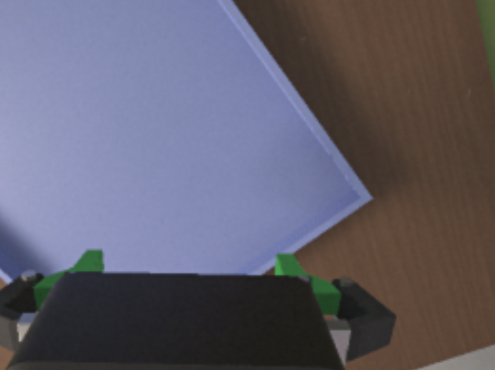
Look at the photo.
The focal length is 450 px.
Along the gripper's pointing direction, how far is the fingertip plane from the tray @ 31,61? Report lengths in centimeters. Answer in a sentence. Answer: Along the tool axis, the tray @ 31,61 sits beyond the tool tip by 7 cm.
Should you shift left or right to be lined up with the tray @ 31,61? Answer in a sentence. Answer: The tray @ 31,61 is positioned to the gripper's left.
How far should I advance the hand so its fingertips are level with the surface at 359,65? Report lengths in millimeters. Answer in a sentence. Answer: The surface at 359,65 lies ahead of the gripper tips, along the gripper axis, by 67 mm.
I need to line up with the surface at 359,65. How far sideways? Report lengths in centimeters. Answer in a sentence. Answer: I need to move sideways to line up with the surface at 359,65, and the move is 8 cm right.
